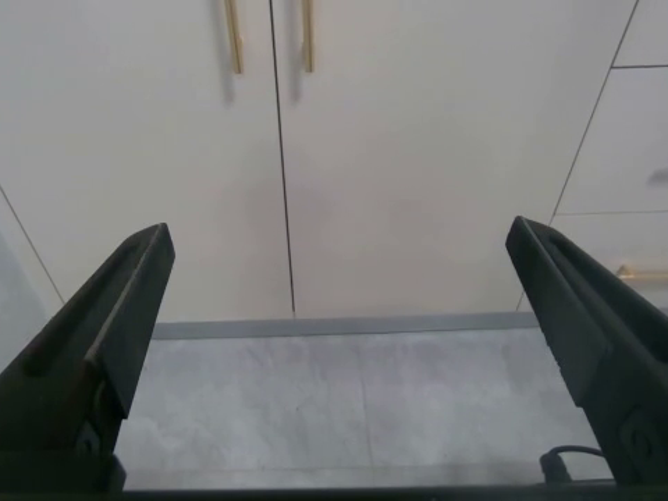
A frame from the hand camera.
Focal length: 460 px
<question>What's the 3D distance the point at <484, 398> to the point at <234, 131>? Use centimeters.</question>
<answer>approx 67 centimeters</answer>
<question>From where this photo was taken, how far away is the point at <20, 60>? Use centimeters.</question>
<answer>It's about 51 centimeters away.</answer>
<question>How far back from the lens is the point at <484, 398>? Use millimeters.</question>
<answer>The depth is 876 millimeters.</answer>
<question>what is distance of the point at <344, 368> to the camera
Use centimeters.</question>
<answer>I'd say 92 centimeters.</answer>
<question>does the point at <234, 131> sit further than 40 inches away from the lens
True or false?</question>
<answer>False.</answer>
